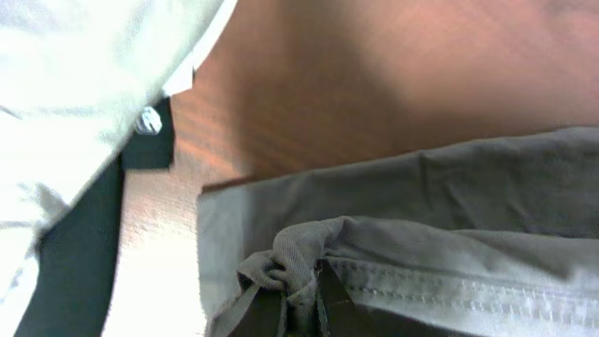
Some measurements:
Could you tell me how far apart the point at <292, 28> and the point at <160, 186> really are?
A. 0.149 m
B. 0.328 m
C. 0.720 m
A
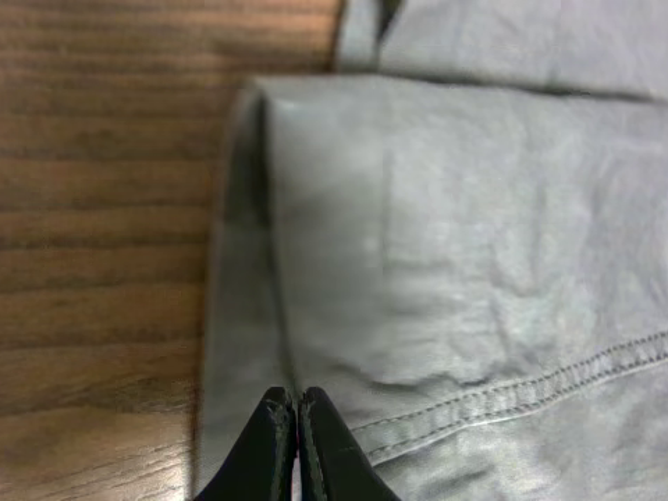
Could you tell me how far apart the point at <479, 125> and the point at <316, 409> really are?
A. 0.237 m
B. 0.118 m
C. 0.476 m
B
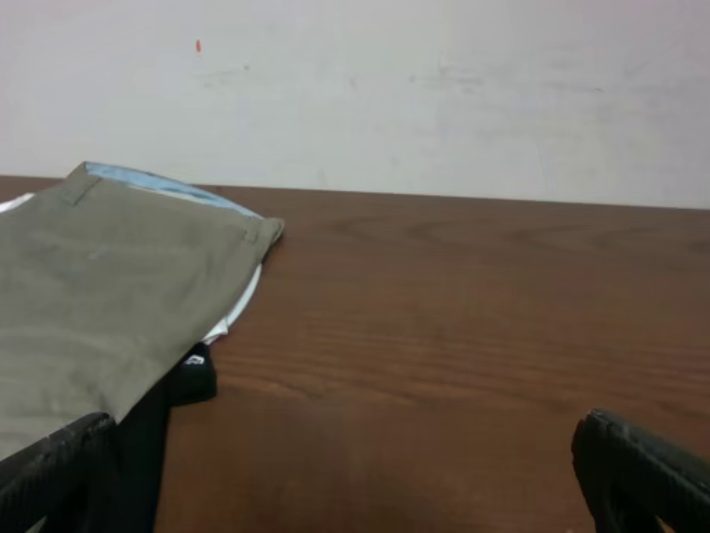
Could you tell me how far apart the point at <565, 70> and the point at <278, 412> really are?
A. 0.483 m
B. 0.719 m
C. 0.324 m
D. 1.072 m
A
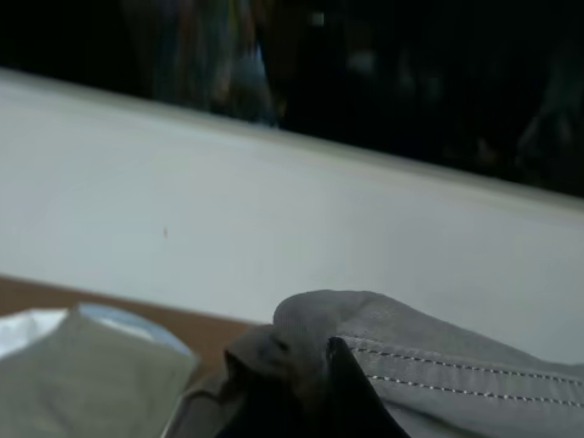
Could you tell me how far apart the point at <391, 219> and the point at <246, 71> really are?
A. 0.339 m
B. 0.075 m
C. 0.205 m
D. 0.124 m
A
